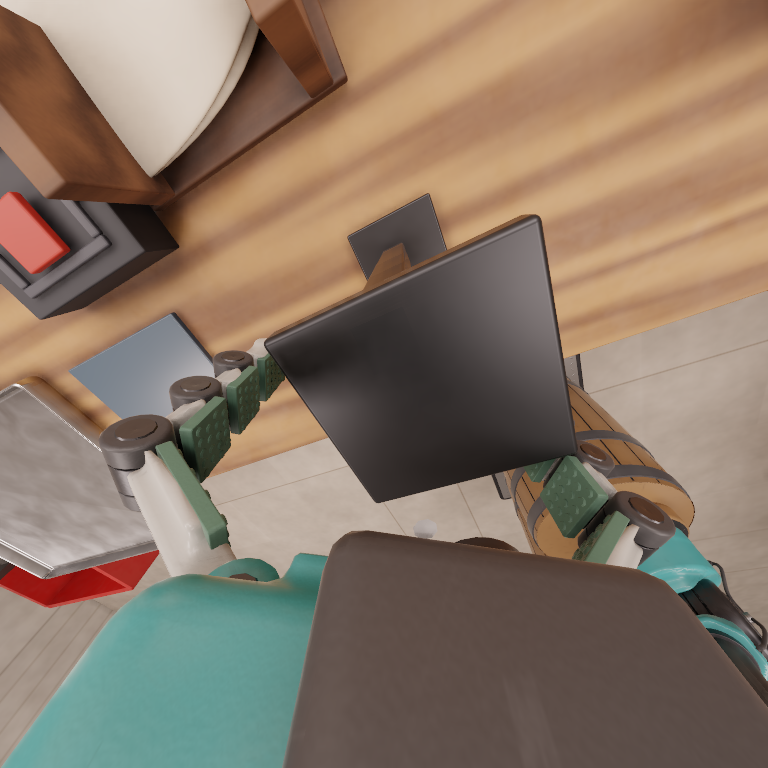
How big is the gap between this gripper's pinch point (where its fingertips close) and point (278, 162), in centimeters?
22.7

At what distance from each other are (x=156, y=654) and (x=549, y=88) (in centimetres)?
33.8

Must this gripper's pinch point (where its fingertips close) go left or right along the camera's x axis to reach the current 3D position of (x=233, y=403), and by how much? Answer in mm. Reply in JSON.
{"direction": "left", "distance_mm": 61}

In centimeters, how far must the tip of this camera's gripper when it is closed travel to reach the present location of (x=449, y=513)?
197.8

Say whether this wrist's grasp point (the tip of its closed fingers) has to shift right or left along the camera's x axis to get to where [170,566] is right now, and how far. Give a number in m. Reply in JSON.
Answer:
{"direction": "left", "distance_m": 0.048}

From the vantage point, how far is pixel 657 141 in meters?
0.22

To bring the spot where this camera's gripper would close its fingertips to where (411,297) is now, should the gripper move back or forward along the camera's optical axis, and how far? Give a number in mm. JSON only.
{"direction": "back", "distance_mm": 76}

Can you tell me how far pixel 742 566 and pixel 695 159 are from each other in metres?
3.28

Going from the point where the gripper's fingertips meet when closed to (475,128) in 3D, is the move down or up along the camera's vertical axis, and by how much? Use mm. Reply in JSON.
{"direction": "up", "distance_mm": 199}

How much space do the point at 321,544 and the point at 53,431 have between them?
2.08 m

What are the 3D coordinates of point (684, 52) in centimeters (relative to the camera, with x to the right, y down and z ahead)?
(20.9, -23.1, 19.5)

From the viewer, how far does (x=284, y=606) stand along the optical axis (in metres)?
0.04

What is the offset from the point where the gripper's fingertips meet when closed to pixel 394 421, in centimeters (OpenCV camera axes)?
(-0.3, 1.5, -5.5)

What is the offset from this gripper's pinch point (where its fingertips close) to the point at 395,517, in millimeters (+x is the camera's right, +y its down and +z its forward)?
(73, 920, 1775)

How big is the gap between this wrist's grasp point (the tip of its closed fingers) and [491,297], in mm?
83

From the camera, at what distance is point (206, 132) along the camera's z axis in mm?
222

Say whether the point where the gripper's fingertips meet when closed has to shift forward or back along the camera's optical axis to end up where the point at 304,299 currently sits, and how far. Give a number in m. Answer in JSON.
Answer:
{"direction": "forward", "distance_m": 0.146}

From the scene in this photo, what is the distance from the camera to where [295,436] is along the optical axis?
15.51 inches

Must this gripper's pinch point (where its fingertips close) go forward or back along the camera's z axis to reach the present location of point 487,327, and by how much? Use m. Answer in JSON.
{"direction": "back", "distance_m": 0.073}

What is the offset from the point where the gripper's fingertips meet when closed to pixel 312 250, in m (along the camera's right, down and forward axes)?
(-0.075, -0.127, 0.121)
